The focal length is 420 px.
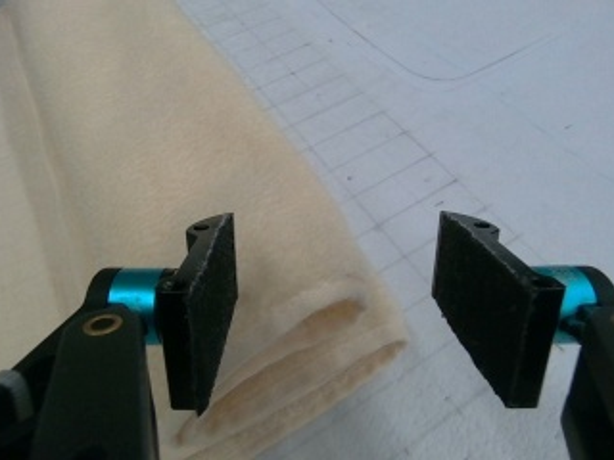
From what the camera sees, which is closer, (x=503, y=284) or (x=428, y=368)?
(x=503, y=284)

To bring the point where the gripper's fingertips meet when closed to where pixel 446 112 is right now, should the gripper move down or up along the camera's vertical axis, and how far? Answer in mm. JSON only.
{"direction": "up", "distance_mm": 71}

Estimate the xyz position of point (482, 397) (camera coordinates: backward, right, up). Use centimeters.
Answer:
(-15.3, 6.4, -6.1)

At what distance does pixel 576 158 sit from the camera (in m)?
0.210

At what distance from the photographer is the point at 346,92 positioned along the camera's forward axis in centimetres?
24.1

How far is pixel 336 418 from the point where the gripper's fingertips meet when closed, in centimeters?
7.3

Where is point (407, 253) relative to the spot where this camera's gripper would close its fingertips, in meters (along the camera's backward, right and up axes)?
(-0.073, 0.039, -0.004)

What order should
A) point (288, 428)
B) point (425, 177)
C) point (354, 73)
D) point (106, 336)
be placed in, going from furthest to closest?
point (354, 73) → point (425, 177) → point (288, 428) → point (106, 336)

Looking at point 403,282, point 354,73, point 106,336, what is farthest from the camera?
point 354,73

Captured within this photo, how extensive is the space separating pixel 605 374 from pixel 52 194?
233mm

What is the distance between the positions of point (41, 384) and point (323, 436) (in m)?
0.109

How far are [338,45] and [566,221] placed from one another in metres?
0.168

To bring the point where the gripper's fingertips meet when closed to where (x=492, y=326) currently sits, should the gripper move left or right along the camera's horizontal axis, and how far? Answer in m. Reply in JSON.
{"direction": "right", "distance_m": 0.030}

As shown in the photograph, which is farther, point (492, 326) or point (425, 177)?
point (425, 177)

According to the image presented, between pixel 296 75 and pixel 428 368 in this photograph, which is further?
pixel 296 75

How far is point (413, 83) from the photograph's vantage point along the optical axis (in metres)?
0.244

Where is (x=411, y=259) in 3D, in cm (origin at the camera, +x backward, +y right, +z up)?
(-18.4, 4.6, -1.3)

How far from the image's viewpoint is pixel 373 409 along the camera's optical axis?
0.500 feet

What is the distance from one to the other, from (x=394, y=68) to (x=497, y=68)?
0.060 m

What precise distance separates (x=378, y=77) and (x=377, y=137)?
48mm

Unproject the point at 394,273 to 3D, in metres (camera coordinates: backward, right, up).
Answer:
(-0.181, 0.037, -0.019)

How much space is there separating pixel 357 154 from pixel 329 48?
9.1cm

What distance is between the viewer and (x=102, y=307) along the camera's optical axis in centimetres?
7.3

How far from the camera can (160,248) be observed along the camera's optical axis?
5.60 inches

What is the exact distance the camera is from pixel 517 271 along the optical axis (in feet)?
0.249

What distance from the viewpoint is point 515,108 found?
229mm

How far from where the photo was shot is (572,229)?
0.188 metres
